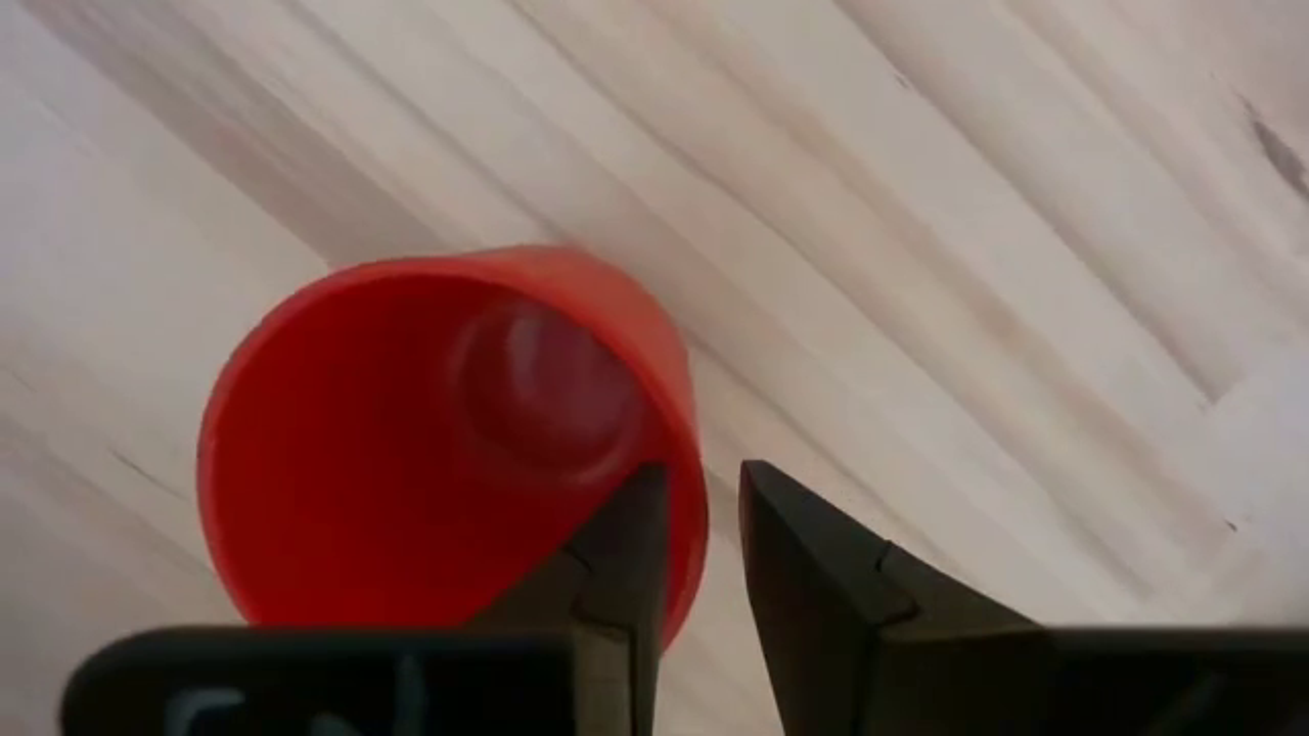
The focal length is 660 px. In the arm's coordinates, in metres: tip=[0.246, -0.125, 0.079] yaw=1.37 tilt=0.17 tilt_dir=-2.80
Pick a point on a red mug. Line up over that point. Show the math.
Red mug: pixel (453, 391)
Where the gripper would land: (712, 372)
Error right in the picture ~ -0.072 m
Error up in the picture ~ -0.002 m
Picture right, in the arm's axes = (cos(yaw), sin(yaw)) = (cos(1.37), sin(1.37)) = (0.199, 0.980)
Picture up, in the arm's axes = (-sin(yaw), cos(yaw)) = (-0.980, 0.199)
Move = error right * picture right + error up * picture up = -0.072 * (0.199, 0.980) + (-0.002) * (-0.980, 0.199) = (-0.012, -0.071) m
Goal = tip + move = (0.246, -0.125) + (-0.012, -0.071) = (0.234, -0.196) m
Distance to move = sqrt((-0.012)**2 + (-0.071)**2) = 0.072 m
Lined up already (within 0.02 m)? 0.072 >= 0.02, so no
